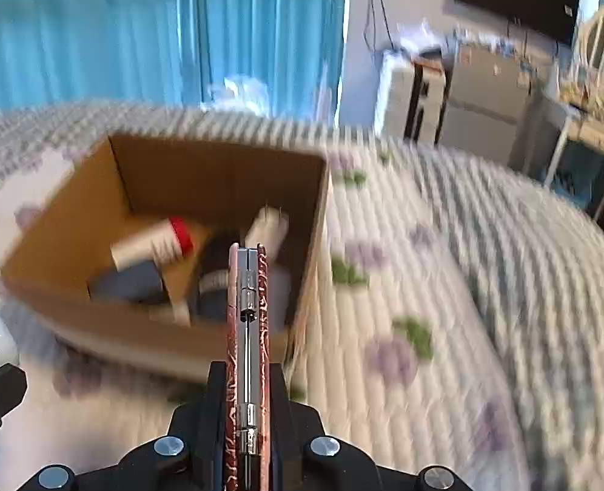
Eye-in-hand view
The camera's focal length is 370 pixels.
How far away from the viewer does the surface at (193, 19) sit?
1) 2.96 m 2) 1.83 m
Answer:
2) 1.83 m
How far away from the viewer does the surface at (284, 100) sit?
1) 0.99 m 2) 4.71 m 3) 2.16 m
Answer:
3) 2.16 m
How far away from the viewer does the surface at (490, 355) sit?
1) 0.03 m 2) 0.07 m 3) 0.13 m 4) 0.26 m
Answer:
4) 0.26 m
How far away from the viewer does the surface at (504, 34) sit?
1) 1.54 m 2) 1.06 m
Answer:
1) 1.54 m
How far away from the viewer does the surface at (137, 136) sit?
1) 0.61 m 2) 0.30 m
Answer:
2) 0.30 m
